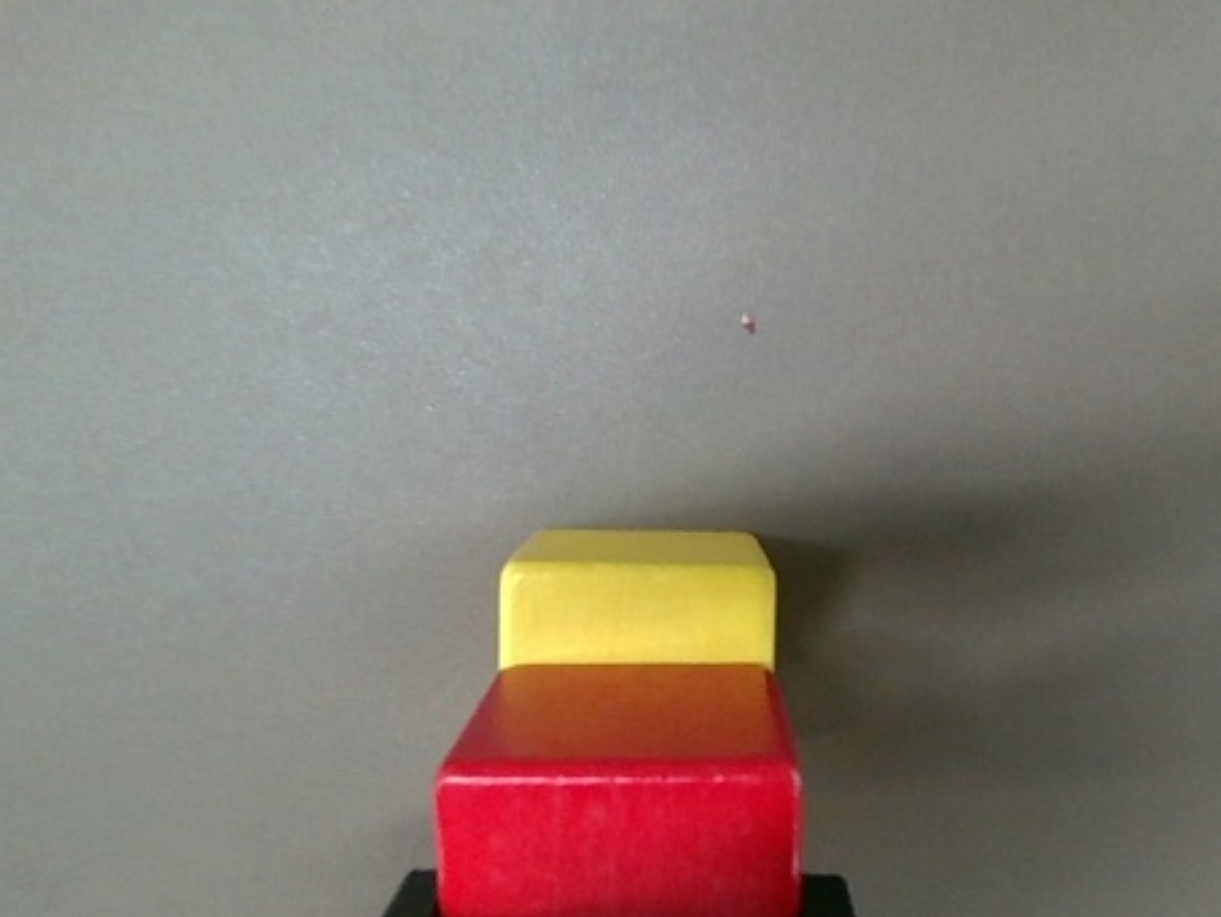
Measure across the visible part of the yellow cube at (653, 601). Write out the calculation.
True span ~ 4.8 cm
Endpoints: (498, 601), (775, 601)
Apparent span = 775 - 498 = 277 px
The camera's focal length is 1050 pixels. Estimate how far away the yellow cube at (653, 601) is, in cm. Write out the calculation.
Depth = focal length * true span / apparent span = 1050 * 4.8 / 277 = 18.2 cm
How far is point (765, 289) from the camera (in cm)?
22.0
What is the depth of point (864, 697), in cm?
23.3
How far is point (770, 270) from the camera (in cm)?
21.9
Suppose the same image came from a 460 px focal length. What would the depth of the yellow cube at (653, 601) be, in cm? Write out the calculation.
Depth = focal length * true span / apparent span = 460 * 4.8 / 277 = 8.0 cm
